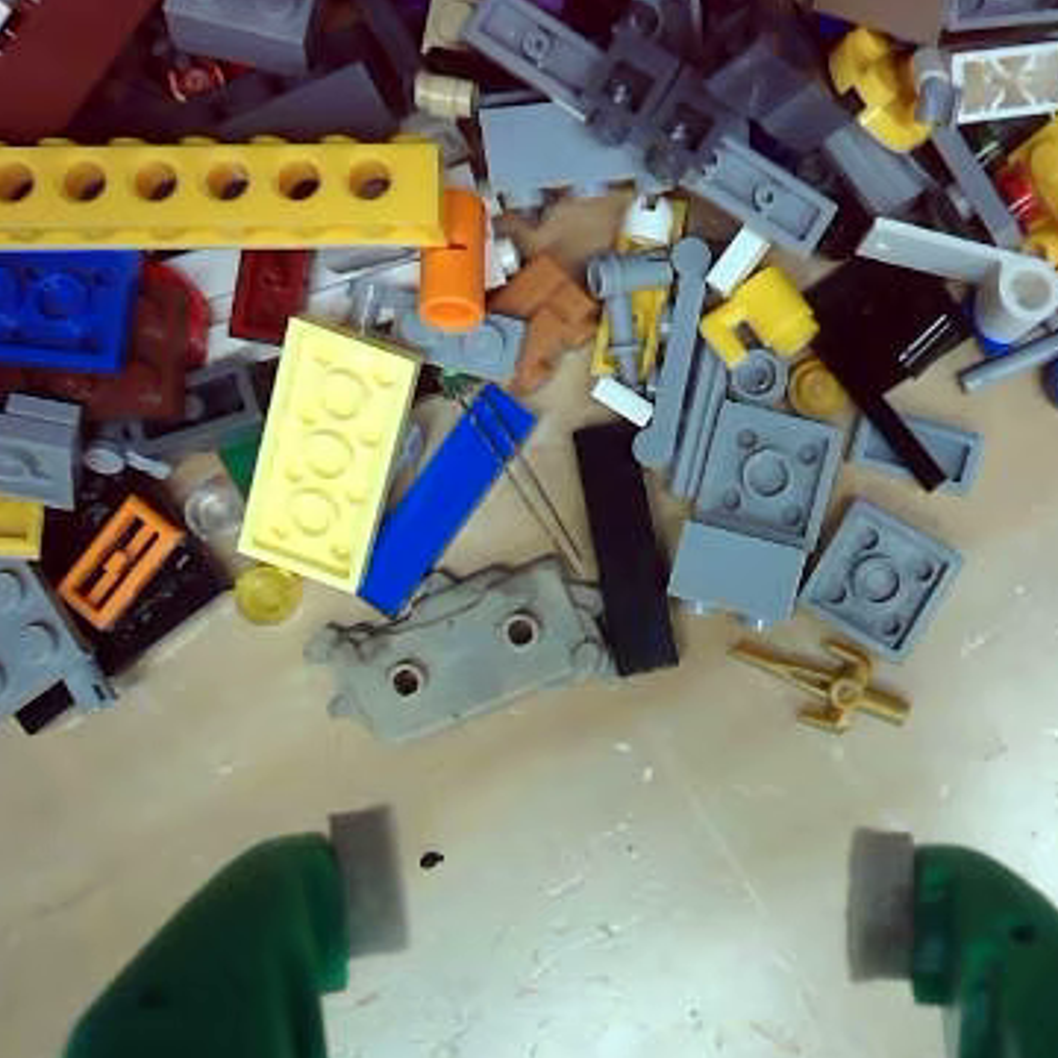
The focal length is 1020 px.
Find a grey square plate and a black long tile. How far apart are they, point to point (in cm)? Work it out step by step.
Grey square plate: at (880, 571), depth ≈ 18.2 cm
Black long tile: at (624, 542), depth ≈ 18.0 cm
Difference across the image ≈ 4.6 cm
Depth difference = 18.2 - 18.0 = 0.2 cm
Total distance = sqrt(difference across the image^2 + depth difference^2) = sqrt(4.6^2 + 0.2^2) = 4.6 cm
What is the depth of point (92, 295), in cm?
15.5
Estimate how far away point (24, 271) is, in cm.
15.4
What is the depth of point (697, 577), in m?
0.18
